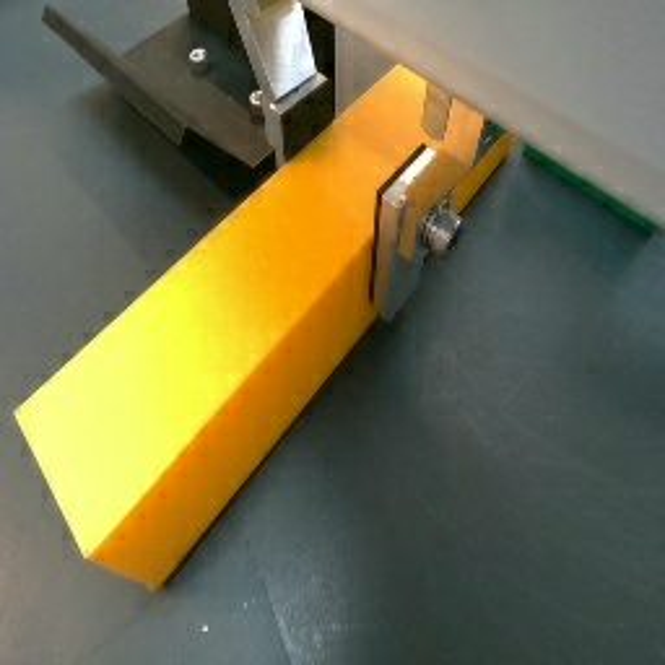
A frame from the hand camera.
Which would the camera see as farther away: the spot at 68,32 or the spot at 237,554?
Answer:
the spot at 68,32
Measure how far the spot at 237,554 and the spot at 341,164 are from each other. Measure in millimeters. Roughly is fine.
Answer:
97mm
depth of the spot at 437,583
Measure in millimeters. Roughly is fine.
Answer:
115mm
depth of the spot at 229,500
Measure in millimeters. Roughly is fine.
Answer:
128mm
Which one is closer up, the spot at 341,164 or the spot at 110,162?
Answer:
the spot at 341,164
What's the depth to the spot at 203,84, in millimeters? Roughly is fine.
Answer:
218mm
